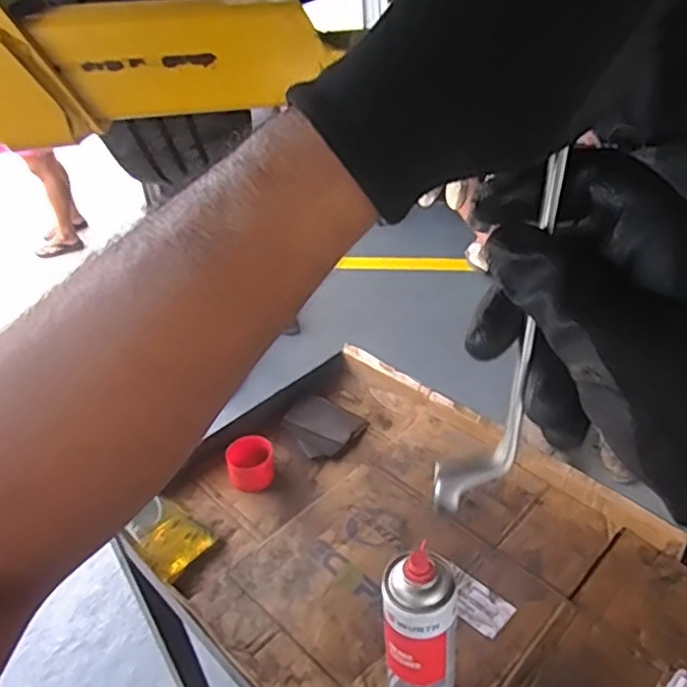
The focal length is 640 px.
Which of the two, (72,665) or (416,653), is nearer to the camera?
(416,653)

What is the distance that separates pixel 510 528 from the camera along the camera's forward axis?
80.0cm

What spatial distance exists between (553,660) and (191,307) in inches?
25.60

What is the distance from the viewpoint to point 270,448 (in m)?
0.943

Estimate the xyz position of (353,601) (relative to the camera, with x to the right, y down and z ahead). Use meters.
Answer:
(0.012, 0.304, 0.757)

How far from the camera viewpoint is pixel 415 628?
21.13 inches

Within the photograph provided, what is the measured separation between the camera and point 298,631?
2.404 feet

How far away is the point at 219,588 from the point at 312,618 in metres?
0.124

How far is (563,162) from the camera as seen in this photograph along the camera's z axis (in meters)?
0.212

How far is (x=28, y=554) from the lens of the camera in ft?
0.793

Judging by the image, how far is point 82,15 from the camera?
1.279 ft

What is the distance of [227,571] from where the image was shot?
2.637ft

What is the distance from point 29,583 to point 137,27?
31.9 cm

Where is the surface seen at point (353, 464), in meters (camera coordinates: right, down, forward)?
(0.015, 0.179, 0.948)

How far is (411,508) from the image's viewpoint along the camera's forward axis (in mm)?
836

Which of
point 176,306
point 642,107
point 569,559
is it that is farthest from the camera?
point 642,107

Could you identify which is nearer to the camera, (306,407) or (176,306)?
(176,306)

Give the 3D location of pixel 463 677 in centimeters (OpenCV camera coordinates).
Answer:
(12.6, 34.9, 66.6)

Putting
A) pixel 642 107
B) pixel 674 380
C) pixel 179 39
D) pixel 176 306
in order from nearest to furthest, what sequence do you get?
pixel 674 380
pixel 176 306
pixel 179 39
pixel 642 107

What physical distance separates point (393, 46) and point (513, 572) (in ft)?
2.291

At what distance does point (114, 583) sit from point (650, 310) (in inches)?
72.28

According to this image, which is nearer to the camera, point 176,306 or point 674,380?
point 674,380

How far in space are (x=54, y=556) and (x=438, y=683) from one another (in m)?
0.461
